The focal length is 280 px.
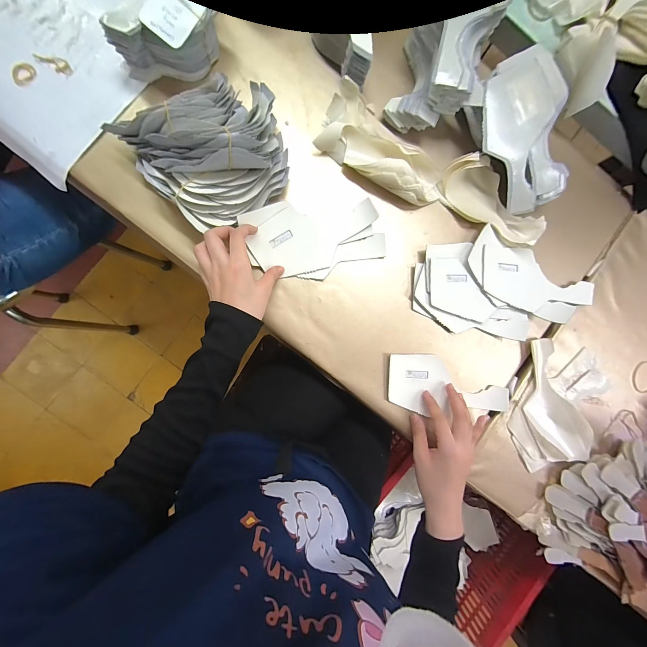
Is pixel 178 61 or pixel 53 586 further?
pixel 178 61

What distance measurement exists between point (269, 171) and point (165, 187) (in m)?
0.131

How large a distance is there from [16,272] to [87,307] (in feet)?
1.948

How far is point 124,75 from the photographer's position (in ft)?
1.204

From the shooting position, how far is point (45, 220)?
477 millimetres

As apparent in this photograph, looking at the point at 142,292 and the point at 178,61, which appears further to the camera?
the point at 142,292

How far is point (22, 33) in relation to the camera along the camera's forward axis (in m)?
0.346

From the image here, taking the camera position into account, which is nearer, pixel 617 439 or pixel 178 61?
pixel 178 61

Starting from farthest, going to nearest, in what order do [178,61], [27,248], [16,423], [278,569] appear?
[16,423] > [27,248] > [178,61] > [278,569]

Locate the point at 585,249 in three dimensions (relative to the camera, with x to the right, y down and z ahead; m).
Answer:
(0.429, -0.122, 0.453)

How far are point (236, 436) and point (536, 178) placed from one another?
57.4 centimetres

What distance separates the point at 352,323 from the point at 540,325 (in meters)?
0.293

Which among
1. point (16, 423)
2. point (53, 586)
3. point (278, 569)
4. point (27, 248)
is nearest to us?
point (53, 586)

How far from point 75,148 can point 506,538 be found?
3.792ft

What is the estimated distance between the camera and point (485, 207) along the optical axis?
41.2cm

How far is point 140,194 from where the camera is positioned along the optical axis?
37.2 centimetres

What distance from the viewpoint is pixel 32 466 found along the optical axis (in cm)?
99.0

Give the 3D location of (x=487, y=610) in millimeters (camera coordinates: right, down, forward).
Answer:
(370, 649, 625)

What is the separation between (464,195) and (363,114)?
18.6 centimetres

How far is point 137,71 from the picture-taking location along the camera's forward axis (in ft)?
1.200

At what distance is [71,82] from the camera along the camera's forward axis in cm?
35.8

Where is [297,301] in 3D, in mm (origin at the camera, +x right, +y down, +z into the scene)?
(-37, -32, 397)

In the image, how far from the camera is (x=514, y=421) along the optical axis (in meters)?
0.413
